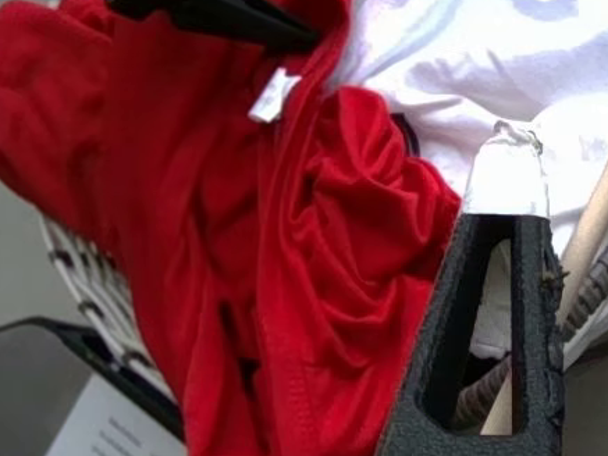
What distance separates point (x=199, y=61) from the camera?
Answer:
43.7 cm.
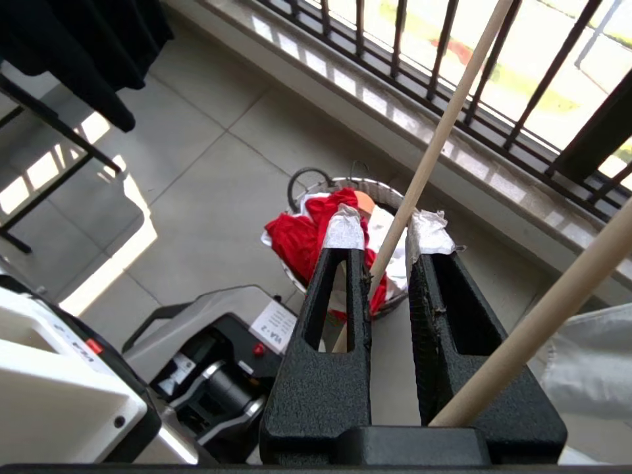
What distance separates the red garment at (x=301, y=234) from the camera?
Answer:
107.1 cm.
